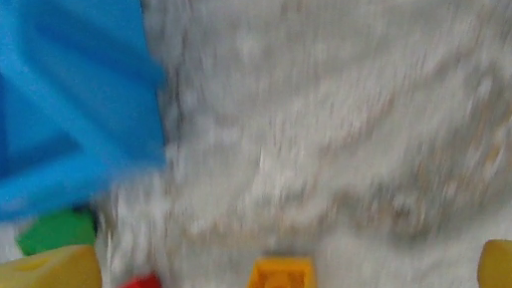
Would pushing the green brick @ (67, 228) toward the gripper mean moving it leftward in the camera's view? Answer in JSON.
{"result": "no"}
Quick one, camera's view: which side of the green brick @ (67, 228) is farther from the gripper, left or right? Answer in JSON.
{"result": "left"}
